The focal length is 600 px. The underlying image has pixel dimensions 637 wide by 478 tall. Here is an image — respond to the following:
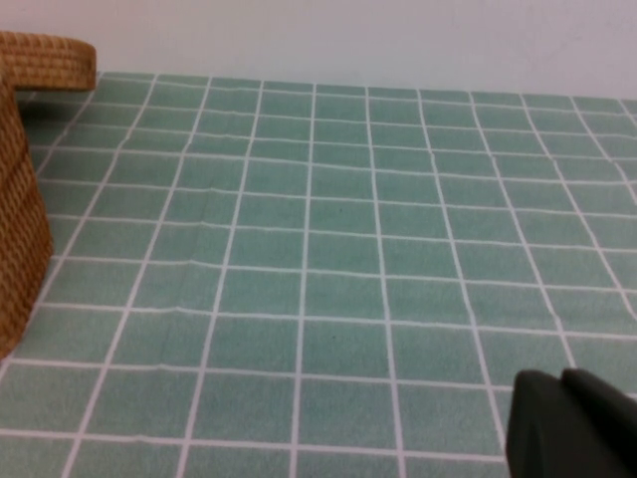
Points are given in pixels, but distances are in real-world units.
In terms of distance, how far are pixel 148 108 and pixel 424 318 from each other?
0.964 ft

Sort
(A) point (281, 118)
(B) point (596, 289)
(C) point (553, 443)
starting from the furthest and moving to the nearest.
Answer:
1. (A) point (281, 118)
2. (B) point (596, 289)
3. (C) point (553, 443)

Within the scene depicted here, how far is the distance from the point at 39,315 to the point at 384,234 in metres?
0.21

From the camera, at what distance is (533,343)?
336 millimetres

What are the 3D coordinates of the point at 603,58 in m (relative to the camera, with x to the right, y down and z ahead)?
(0.263, -0.168, 0.541)

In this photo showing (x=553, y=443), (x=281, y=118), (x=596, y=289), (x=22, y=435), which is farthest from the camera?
(x=281, y=118)

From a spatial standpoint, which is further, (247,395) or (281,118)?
(281,118)

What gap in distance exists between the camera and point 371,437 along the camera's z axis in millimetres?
281

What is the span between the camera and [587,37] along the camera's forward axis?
529mm

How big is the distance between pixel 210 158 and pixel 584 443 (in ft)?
1.28

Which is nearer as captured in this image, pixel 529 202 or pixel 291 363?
pixel 291 363

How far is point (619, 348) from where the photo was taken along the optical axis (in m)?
0.34

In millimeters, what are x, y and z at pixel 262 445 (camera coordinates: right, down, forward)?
(-22, 91, 273)

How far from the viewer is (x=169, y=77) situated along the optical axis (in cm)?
53.9

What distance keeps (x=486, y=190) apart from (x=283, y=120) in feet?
0.57

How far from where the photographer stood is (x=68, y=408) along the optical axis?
281 mm

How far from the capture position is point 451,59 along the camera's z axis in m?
0.54

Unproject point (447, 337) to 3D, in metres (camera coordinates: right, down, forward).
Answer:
(0.076, 0.051, 0.333)

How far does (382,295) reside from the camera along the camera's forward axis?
354 mm

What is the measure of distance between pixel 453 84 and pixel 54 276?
1.267 feet

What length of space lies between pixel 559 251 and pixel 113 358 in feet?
0.94

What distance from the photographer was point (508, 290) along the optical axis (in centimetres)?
36.6

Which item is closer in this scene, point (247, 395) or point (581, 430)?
point (581, 430)
